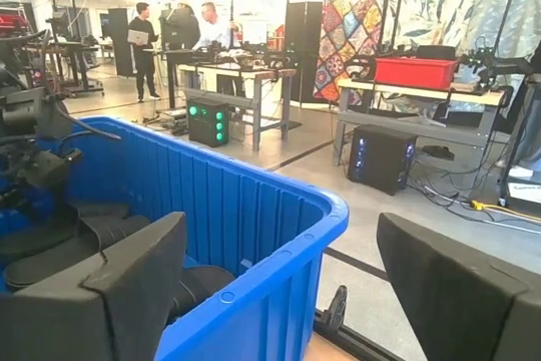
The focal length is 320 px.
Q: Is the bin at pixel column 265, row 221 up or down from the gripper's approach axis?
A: down
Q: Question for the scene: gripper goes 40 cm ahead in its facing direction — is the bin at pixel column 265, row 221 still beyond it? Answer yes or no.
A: no
